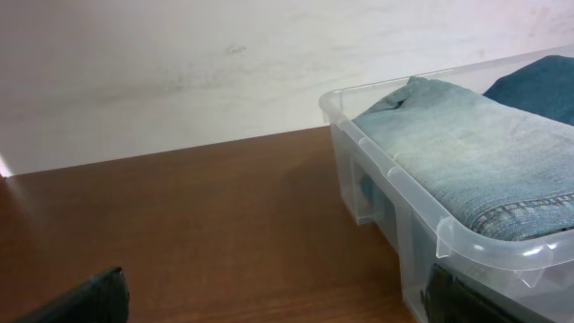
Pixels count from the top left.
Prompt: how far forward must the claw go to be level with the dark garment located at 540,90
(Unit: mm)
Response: 251 mm or so.

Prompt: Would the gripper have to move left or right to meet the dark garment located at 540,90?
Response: Looks like right.

